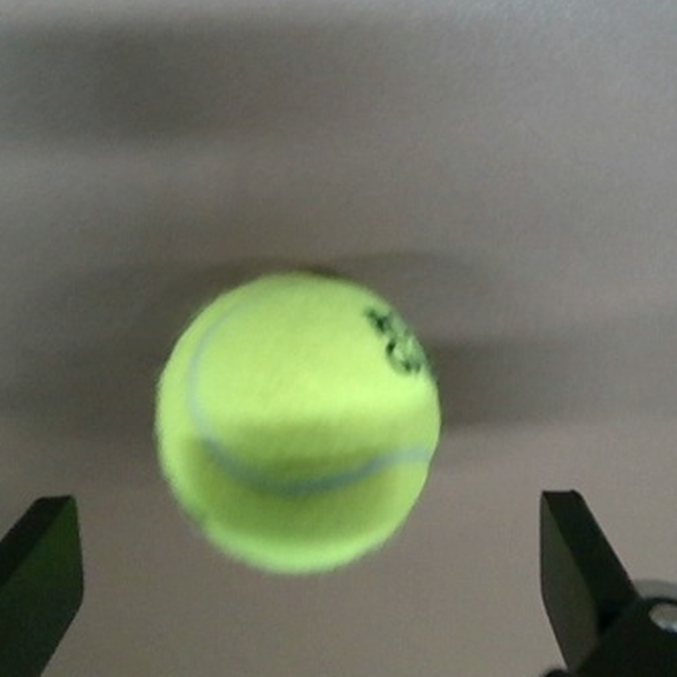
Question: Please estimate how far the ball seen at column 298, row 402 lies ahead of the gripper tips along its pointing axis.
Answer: around 0.012 m

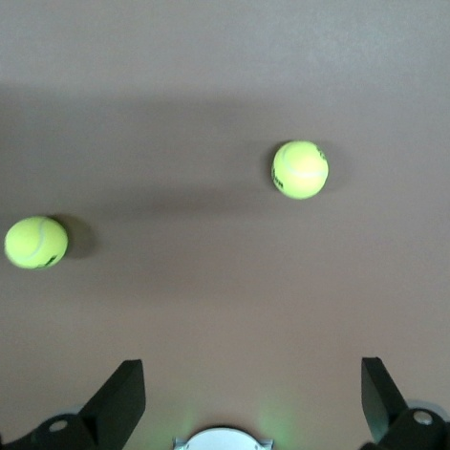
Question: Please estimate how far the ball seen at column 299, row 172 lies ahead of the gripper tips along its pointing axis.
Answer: around 0.276 m

